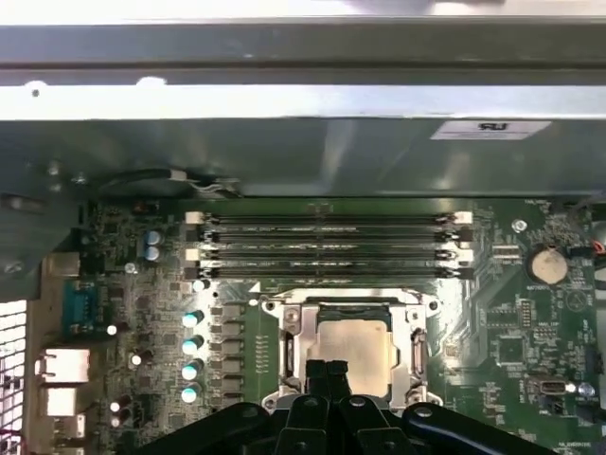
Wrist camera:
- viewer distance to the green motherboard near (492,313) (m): 0.217
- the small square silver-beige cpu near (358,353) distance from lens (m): 0.208
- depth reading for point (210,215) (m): 0.213
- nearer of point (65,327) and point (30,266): point (30,266)
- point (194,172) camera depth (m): 0.174
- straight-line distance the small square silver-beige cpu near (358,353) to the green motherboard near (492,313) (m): 0.083
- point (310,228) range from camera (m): 0.219
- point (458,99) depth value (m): 0.073
